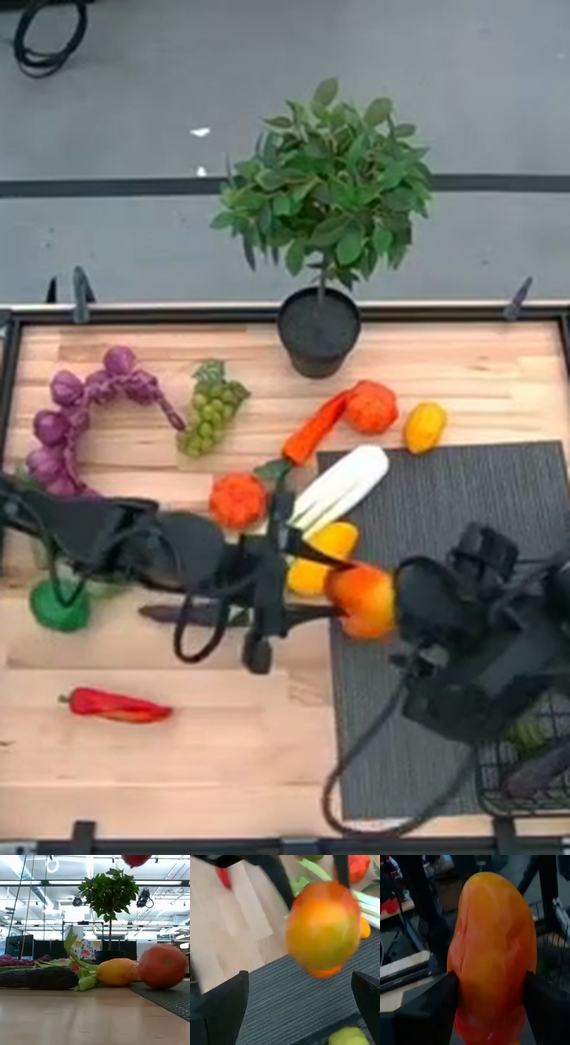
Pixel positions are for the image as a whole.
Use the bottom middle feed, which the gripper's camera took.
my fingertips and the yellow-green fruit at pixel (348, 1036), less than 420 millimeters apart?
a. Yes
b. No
a
